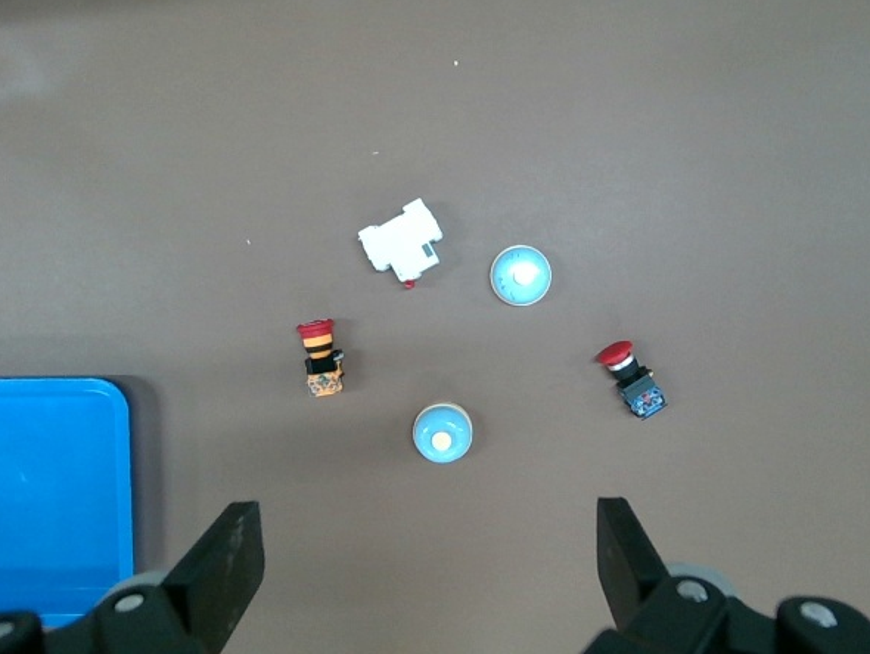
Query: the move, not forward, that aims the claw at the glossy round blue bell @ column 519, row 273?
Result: The offset is 6.8 centimetres right and 4.0 centimetres up.
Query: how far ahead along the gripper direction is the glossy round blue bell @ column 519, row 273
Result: 41.9 centimetres forward.
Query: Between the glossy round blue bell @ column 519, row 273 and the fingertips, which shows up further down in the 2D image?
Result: The fingertips are further down in the 2D image.
